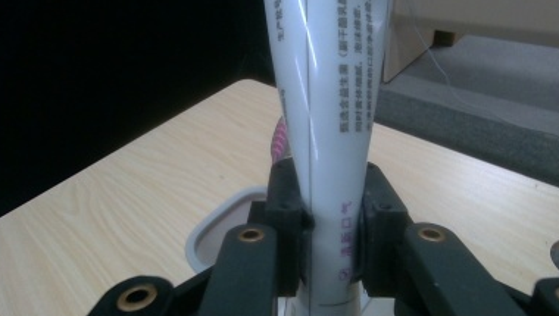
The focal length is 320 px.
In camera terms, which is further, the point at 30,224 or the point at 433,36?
the point at 433,36

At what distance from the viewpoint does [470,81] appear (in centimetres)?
167.9

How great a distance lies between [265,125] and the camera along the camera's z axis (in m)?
0.49

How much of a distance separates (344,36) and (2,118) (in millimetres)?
727

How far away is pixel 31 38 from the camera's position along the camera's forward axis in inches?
23.13

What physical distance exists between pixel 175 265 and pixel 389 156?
0.28m

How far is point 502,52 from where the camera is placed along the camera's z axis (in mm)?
1870

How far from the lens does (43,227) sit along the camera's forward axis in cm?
39.9

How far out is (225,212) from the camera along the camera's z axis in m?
0.23

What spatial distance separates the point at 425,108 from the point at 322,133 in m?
1.67

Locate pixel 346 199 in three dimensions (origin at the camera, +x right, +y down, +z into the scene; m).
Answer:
(0.017, 0.011, 0.082)

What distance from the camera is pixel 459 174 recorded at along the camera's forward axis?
367mm

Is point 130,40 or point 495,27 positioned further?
point 495,27

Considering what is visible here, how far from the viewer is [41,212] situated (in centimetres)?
42.0

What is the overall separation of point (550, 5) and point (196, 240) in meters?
1.53

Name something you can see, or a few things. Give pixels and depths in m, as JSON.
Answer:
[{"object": "tube", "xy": [327, 110], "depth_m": 0.076}]

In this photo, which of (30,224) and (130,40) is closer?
(30,224)

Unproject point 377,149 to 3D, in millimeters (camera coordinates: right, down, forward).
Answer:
(130, -12, 419)
